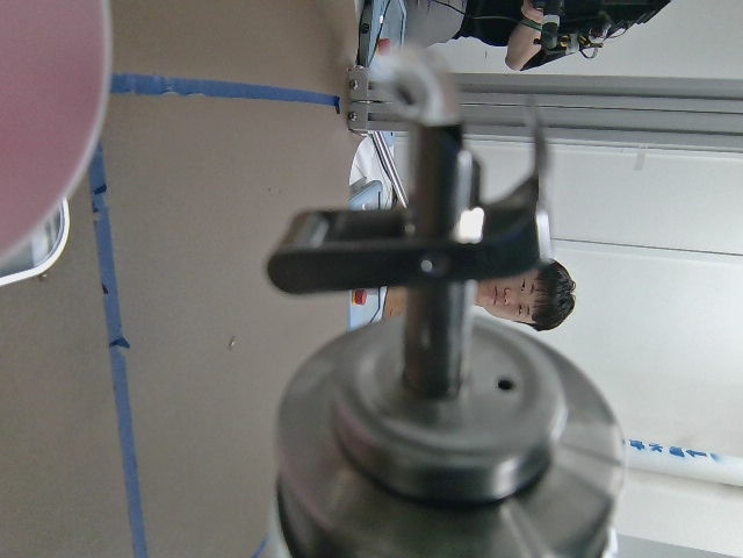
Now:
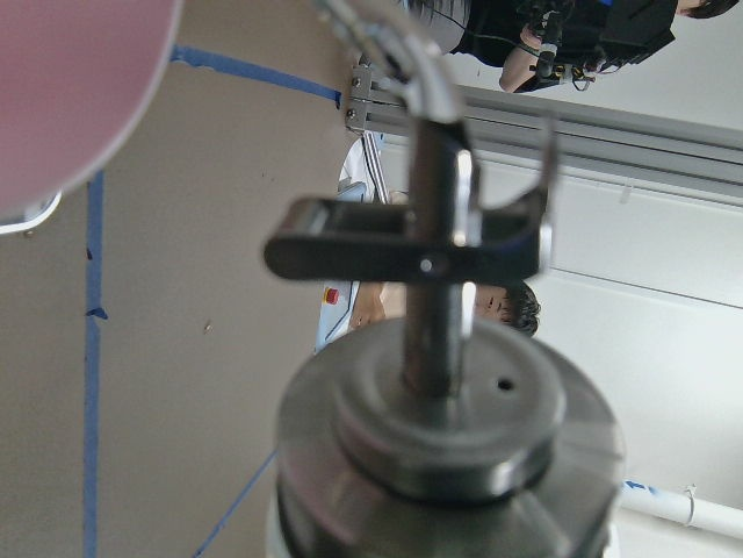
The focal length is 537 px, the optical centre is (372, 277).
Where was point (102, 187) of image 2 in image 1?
[109, 223]
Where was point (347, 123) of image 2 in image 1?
[350, 126]
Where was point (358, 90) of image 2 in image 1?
[356, 92]
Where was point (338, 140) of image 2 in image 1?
[342, 144]
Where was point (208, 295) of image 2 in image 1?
[228, 313]
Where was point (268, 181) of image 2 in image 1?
[275, 195]
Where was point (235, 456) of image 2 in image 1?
[277, 464]
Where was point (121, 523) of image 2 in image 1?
[170, 540]
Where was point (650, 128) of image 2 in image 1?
[656, 90]
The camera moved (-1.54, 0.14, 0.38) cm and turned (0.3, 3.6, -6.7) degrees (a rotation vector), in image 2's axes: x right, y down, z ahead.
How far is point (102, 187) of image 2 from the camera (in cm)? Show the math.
Match in image 1: (109, 223)
Lens distortion: small
Without the rotation = (109, 223) rotated by (-0.3, -3.6, 6.7) degrees = (74, 191)
Disparity in x = 74 − 102 = -28 px
Pixels from centre = 74 − 372 = -298 px
Depth = (focal length × move right − pixels from centre × move ahead) ÷ disparity = (537 × (-1.54) − (-298) × 0.38) ÷ (-28) = (-826.98 − (-113.24)) ÷ (-28) = -713.74 ÷ (-28) = 25.5 cm
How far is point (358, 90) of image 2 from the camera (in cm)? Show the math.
Match in image 1: (356, 92)
Lens distortion: small
Without the rotation = (356, 92) rotated by (-0.3, -3.6, 6.7) degrees = (344, 92)
Disparity in x = 344 − 358 = -14 px
Pixels from centre = 344 − 372 = -28 px
Depth = (focal length × move right − pixels from centre × move ahead) ÷ disparity = (537 × (-1.54) − (-28) × 0.38) ÷ (-14) = (-826.98 − (-10.64)) ÷ (-14) = -816.34 ÷ (-14) = 58.3 cm
